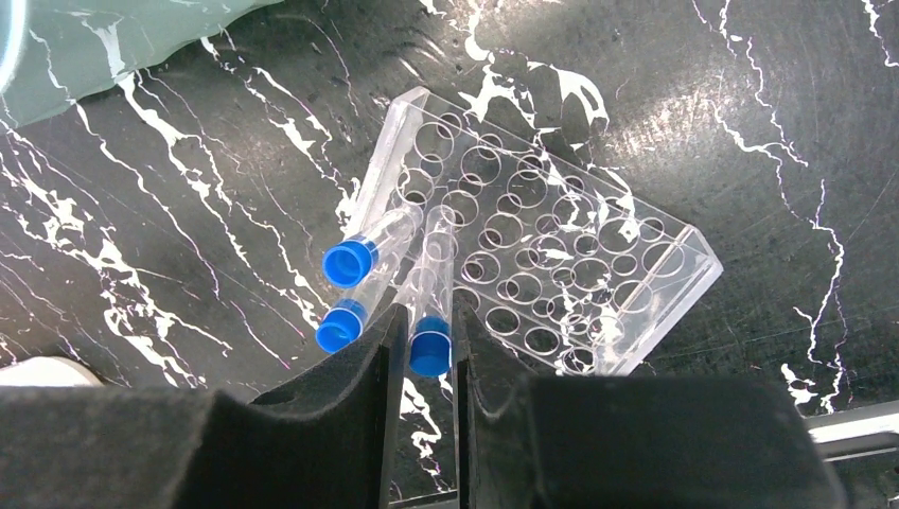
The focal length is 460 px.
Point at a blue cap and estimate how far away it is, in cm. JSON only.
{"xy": [351, 259], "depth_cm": 13.4}
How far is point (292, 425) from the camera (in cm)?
4.8
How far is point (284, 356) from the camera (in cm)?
28.1
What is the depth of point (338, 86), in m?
0.197
